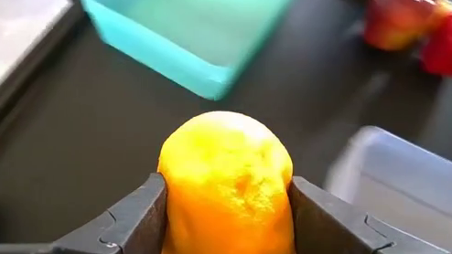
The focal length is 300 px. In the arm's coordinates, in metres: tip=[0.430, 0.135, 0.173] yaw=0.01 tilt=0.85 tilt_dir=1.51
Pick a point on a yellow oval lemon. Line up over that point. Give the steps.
Yellow oval lemon: pixel (225, 199)
Going straight down, the gripper lands at: (229, 189)
Offset right in the picture ≈ -0.005 m
Offset up in the picture ≈ -0.010 m
Picture right, in the arm's axes = (cos(yaw), sin(yaw)) = (cos(0.01), sin(0.01)) = (1.000, 0.010)
Picture up, in the arm's axes = (-sin(yaw), cos(yaw)) = (-0.010, 1.000)
Move = offset right × picture right + offset up × picture up = -0.005 × (1.000, 0.010) + (-0.010) × (-0.010, 1.000) = (-0.005, -0.010) m
Target = tip + move = (0.430, 0.135) + (-0.005, -0.010) = (0.425, 0.125) m
Length of the move = √((-0.005)² + (-0.010)²) = 0.011 m
Lined up to begin with (within 0.02 m)? 0.011 < 0.02, so yes
